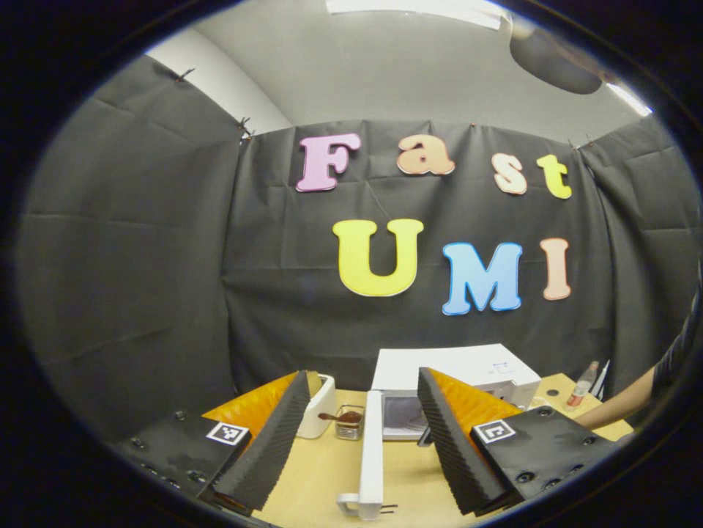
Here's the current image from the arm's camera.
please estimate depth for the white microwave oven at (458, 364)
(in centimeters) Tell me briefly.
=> Close to 54.3 centimetres.
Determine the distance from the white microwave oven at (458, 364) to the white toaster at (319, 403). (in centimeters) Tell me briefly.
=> Best guess: 40.3 centimetres.
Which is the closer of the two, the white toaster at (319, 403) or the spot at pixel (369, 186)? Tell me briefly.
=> It looks like the white toaster at (319, 403) is nearer.
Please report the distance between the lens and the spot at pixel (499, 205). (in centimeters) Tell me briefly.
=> Roughly 84.9 centimetres from the viewpoint.
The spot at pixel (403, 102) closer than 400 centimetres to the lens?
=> yes
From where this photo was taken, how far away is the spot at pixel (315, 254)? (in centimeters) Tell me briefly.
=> About 90.9 centimetres.
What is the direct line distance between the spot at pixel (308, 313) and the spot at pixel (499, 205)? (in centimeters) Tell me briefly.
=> About 96.1 centimetres apart.
